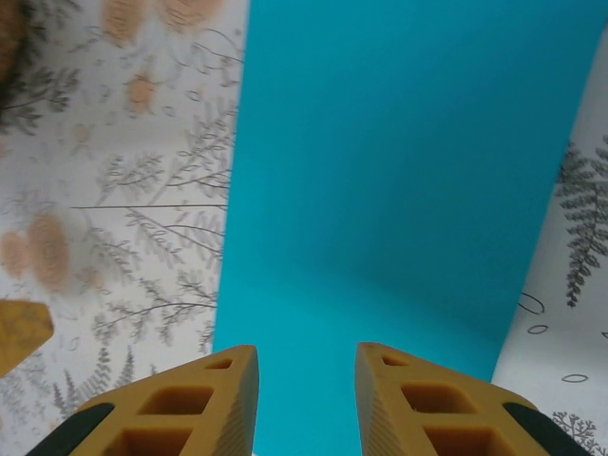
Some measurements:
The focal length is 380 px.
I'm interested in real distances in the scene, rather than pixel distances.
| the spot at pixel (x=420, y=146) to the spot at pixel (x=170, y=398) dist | 94 mm |
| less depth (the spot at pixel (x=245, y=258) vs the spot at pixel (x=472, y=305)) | the spot at pixel (x=472, y=305) |
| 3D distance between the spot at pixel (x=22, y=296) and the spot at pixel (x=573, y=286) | 295 mm |
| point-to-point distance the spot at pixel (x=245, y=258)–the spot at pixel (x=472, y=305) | 84 mm |
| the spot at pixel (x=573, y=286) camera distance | 100 mm |
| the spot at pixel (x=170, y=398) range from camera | 72 mm |
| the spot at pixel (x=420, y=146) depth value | 114 mm |
